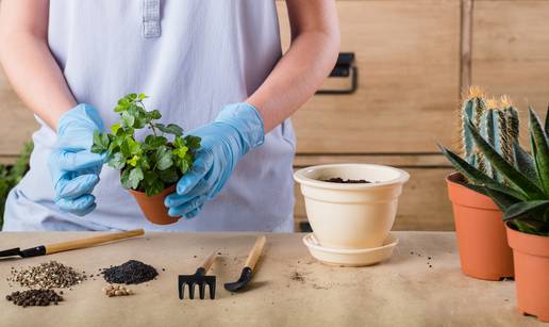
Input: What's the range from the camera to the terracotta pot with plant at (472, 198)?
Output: 145 cm
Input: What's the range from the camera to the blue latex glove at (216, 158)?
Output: 158 cm
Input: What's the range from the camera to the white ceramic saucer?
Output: 151 cm
